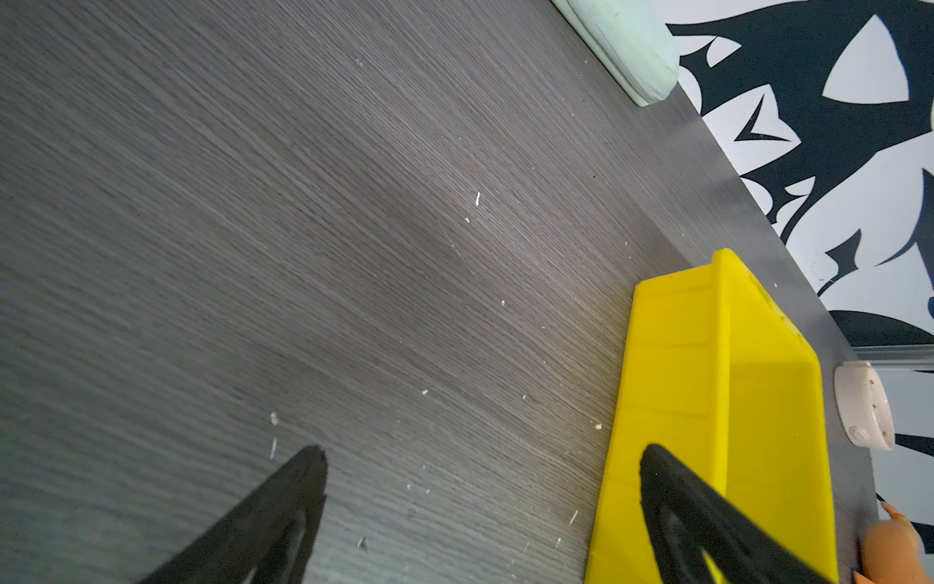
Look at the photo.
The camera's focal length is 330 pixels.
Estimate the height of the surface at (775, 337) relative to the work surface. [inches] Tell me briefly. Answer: Its height is 2.6 inches.
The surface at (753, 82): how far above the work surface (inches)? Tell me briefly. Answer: It's 2.2 inches up.
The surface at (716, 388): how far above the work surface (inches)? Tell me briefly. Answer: Its height is 2.9 inches.
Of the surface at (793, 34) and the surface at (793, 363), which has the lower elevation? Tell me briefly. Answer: It's the surface at (793, 363).
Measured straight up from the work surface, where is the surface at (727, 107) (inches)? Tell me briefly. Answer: Its height is 0.8 inches.
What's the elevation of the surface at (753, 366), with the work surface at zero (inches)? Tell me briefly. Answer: Its height is 1.6 inches.
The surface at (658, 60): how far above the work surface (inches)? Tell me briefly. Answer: Its height is 1.6 inches.
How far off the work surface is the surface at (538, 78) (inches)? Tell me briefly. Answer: Its height is 0.0 inches.
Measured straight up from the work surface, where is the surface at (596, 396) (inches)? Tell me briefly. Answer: It's 0.0 inches up.
